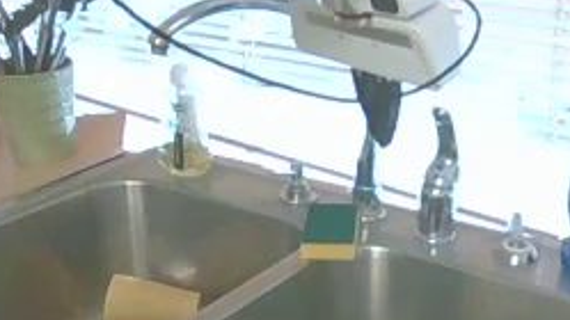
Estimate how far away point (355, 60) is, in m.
0.887
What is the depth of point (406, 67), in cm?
83.8
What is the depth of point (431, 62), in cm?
80.6
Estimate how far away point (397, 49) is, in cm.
83.4
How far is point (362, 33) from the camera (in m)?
0.861
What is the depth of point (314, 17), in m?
0.901
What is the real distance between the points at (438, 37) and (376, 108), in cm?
13.3
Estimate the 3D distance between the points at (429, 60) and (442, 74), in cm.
2.2
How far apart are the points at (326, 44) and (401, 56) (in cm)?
10.5
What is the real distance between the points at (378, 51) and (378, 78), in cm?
4.0
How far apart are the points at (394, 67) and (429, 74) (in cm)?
4.6
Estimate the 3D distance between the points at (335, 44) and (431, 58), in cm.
13.0
